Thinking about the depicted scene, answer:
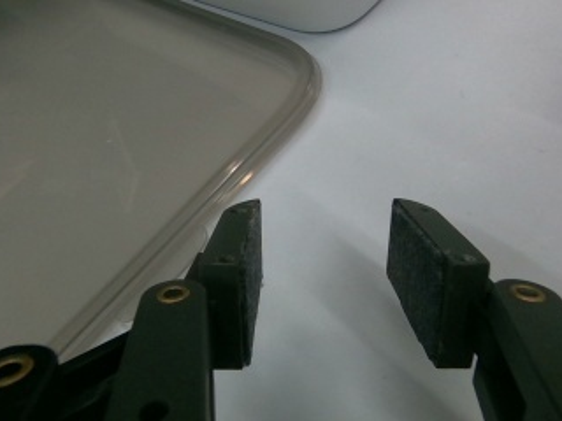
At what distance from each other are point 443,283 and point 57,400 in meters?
0.066

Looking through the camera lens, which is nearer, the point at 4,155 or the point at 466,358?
the point at 466,358

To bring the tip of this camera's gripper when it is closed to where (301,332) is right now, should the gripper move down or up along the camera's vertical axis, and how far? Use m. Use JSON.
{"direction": "down", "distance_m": 0.033}

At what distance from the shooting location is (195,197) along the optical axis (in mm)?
156

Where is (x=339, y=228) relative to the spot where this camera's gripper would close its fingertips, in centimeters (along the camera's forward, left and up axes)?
(2.5, -0.8, 0.0)

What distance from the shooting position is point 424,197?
0.135m

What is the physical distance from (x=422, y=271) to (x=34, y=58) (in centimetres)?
26.9

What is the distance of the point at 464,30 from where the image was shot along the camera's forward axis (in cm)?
17.2

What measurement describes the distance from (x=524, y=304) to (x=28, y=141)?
0.741 ft

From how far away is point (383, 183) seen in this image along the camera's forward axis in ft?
0.467

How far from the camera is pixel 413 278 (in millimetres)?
83

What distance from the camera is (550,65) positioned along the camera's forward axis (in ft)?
0.495

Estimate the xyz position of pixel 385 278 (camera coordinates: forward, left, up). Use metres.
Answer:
(0.124, -0.035, -0.022)

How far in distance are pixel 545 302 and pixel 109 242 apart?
0.478ft

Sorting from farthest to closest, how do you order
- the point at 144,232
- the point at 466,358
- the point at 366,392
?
the point at 144,232
the point at 366,392
the point at 466,358

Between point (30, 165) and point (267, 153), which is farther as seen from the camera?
point (30, 165)

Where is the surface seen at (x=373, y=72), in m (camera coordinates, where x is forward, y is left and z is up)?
(0.172, -0.042, 0.063)

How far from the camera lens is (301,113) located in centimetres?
16.6

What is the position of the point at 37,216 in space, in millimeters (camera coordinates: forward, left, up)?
(172, 107, -3)

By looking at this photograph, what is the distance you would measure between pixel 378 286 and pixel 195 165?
9.1cm

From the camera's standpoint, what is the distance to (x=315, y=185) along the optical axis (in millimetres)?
149

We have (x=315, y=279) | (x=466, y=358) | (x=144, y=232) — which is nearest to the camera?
(x=466, y=358)

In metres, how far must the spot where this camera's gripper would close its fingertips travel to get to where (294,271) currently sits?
0.027

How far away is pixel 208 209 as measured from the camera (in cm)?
15.3

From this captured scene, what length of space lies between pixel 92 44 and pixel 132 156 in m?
0.107

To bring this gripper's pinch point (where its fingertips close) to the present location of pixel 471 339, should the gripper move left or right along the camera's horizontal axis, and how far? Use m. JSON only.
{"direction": "right", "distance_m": 0.023}
